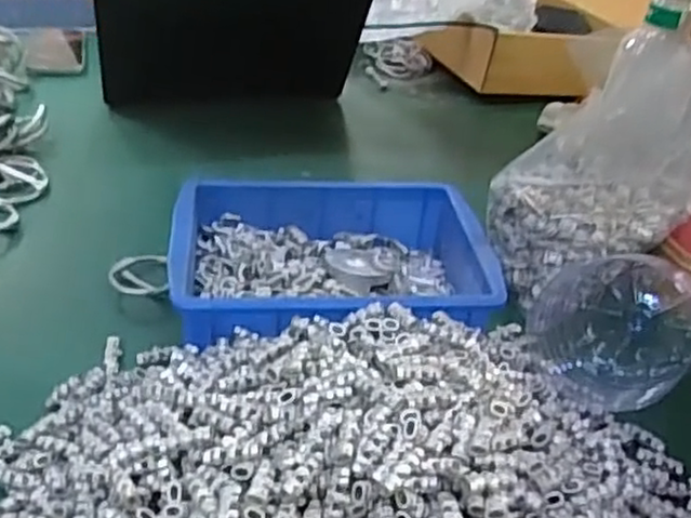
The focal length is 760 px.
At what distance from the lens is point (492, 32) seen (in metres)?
0.95

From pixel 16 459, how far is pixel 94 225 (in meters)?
0.28

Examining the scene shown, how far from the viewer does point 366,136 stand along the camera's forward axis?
0.93 meters

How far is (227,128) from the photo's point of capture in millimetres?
898

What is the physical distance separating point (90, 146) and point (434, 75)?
48.7 centimetres

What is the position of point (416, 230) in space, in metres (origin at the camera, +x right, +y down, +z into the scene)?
(0.066, -0.026, 0.694)

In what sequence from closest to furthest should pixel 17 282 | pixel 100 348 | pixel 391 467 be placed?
pixel 391 467 → pixel 100 348 → pixel 17 282

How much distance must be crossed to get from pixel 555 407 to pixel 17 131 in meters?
0.61

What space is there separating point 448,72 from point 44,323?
679mm

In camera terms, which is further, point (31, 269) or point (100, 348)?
point (31, 269)

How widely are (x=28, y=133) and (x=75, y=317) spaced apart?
11.84 inches

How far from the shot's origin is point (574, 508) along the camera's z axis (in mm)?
402

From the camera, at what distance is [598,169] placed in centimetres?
68.5

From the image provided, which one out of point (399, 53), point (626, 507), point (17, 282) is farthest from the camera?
point (399, 53)

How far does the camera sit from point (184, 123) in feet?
2.91

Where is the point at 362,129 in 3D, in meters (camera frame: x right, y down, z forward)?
(0.022, -0.162, 0.944)

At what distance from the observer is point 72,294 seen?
0.62 meters

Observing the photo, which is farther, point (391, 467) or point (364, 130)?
point (364, 130)

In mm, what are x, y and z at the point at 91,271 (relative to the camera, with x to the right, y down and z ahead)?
(-216, 11, 643)

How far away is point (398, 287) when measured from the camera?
62.3 centimetres

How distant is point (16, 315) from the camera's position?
0.59 meters

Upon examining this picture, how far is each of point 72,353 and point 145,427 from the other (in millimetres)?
160

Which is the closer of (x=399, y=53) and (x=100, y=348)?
(x=100, y=348)
